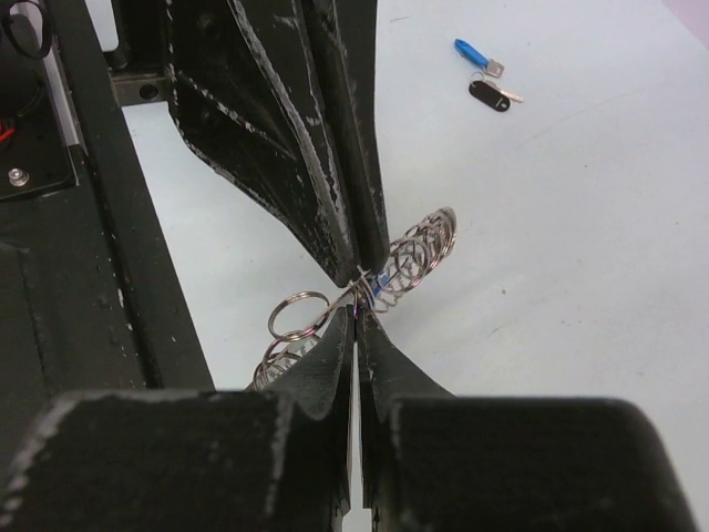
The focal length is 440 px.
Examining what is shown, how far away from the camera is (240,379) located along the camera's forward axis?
0.318 m

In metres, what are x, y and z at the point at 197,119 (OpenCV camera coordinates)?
(-0.054, -0.050, 0.143)

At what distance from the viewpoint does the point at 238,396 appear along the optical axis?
0.034 m

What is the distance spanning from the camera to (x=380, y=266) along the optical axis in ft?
0.412

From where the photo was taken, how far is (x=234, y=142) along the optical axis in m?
0.144

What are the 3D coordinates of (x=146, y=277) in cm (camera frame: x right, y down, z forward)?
(-16.9, 0.7, 34.2)

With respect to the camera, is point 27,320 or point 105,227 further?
point 105,227

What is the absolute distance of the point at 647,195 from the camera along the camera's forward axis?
0.444m

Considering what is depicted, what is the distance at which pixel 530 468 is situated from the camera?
1.22 inches

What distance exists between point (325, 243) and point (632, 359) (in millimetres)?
353

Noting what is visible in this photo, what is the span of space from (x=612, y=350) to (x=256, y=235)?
1.045 ft

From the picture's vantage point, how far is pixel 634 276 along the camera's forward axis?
40.2cm

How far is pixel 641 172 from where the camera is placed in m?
0.456

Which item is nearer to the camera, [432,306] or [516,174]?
[432,306]

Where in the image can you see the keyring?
(415, 258)

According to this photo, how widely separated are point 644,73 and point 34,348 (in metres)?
0.681

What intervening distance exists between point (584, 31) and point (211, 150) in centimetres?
57.5
